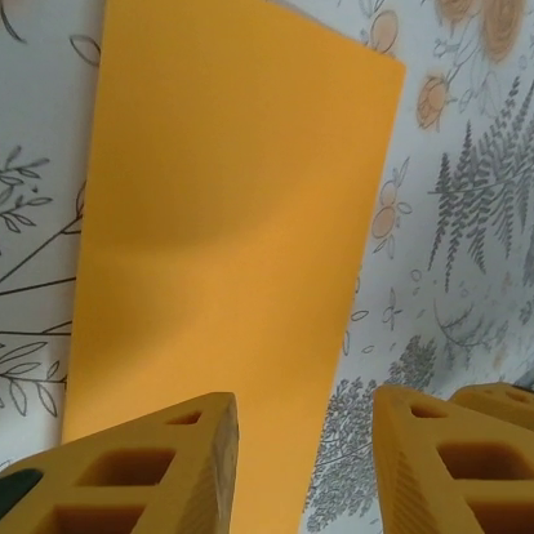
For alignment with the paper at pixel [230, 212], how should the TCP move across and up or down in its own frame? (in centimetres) Go 1.7 centimetres to the left and 2.4 centimetres up.
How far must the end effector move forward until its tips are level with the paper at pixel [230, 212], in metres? The paper at pixel [230, 212] is 0.038 metres ahead.
